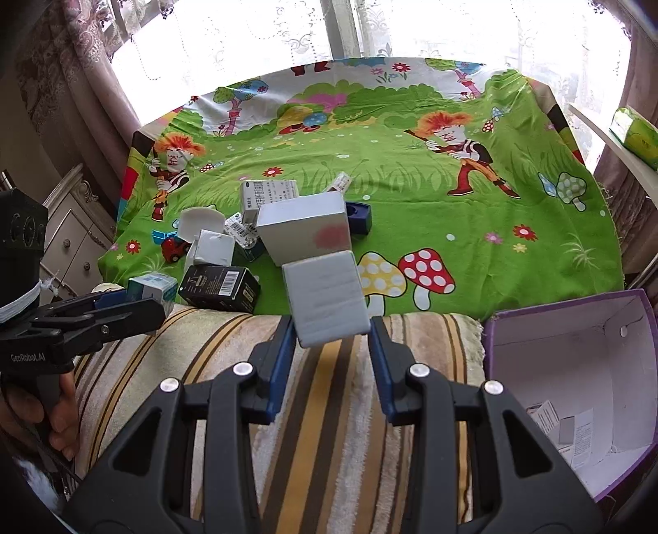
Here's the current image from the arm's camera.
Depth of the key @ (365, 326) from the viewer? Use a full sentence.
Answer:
I'd need a view that shows the key, and this one doesn't.
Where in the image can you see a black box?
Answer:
(220, 288)
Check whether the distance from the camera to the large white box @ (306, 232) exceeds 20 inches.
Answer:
no
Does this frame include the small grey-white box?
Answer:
yes
